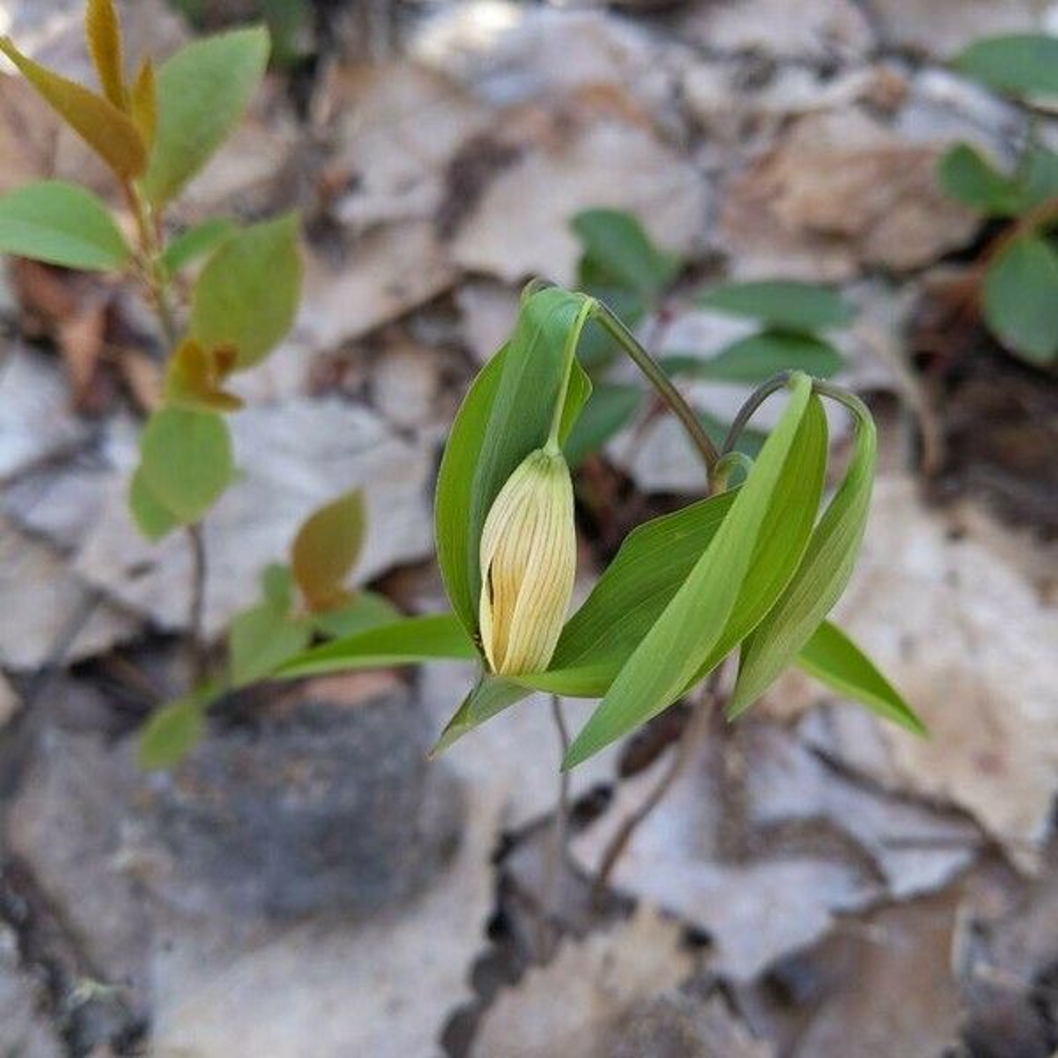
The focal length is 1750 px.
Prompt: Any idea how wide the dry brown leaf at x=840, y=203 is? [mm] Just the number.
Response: 35

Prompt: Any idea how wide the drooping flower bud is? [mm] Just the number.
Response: 10

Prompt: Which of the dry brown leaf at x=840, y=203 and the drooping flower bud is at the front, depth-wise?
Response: drooping flower bud

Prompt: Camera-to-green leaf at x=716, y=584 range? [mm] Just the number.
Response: 171

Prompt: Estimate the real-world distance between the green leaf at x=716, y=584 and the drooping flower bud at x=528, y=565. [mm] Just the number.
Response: 22

